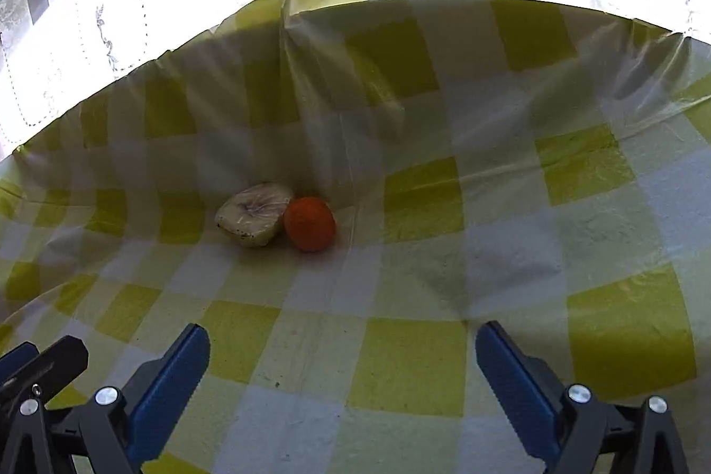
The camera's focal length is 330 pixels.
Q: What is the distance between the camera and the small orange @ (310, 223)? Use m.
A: 0.222 metres
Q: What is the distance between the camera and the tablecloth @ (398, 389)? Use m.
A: 0.146 metres
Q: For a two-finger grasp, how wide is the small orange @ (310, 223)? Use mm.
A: 37 millimetres
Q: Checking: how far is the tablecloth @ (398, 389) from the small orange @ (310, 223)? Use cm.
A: 12.3 centimetres
